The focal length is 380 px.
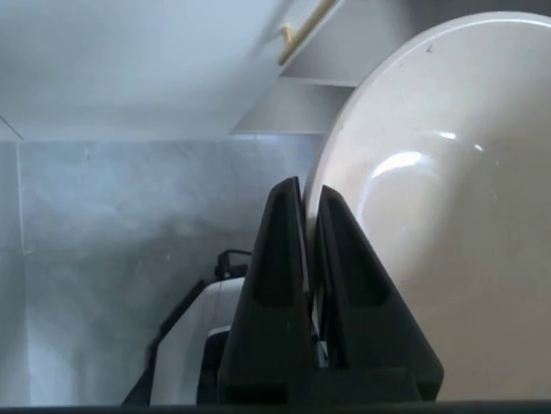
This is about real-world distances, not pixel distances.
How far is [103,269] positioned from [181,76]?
0.518 m

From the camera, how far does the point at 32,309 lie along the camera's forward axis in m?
0.771

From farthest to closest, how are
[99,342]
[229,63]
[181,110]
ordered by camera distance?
[99,342]
[181,110]
[229,63]

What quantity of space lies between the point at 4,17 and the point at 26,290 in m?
0.609

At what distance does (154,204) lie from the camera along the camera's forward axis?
2.875ft

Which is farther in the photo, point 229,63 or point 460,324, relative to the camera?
point 229,63

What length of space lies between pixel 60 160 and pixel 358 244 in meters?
0.874

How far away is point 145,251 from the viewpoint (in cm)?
86.3

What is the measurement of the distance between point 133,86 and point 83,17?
0.512 feet

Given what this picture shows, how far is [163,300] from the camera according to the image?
0.874 meters

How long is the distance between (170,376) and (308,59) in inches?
23.01

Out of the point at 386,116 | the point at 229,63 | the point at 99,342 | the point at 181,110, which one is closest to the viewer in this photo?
the point at 386,116

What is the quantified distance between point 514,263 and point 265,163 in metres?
0.851

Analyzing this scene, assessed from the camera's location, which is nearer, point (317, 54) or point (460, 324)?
point (460, 324)

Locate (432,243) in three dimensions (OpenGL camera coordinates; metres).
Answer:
(0.069, -0.016, -0.163)

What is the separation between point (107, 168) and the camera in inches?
33.15

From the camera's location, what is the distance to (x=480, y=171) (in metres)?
0.162

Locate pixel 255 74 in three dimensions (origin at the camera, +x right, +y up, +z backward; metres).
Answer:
(-0.029, 0.186, -0.525)

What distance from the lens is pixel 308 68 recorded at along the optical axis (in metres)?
0.593

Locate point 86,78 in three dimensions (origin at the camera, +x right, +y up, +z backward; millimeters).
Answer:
(-244, 165, -479)

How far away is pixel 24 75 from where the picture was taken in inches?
17.74

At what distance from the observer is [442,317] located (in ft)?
0.515

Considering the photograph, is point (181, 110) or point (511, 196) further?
point (181, 110)
